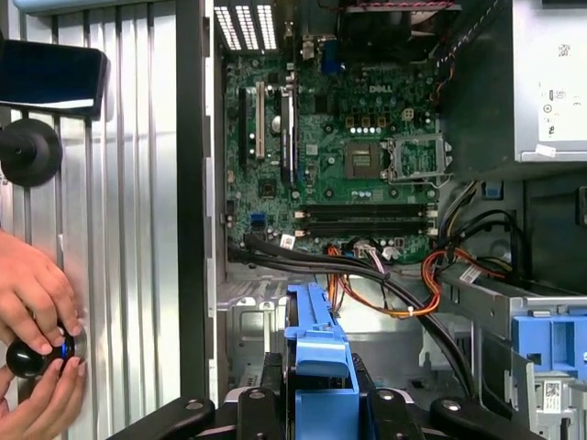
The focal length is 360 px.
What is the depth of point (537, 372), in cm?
26.9
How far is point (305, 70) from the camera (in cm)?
42.2
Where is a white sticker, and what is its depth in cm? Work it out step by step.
Pixel: (553, 387)
Edge pixels: (552, 381), (552, 412)
Size in pixels = 412 − 381 = 31 px
Real size ≈ 2.4 cm
Depth = focal length × real size ÷ size in pixels = 360 × 2.4 ÷ 31 = 27.9 cm
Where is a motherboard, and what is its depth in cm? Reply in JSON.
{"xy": [335, 159], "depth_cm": 42.2}
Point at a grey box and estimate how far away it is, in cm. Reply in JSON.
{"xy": [515, 101], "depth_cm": 27.9}
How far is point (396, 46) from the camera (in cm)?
33.8
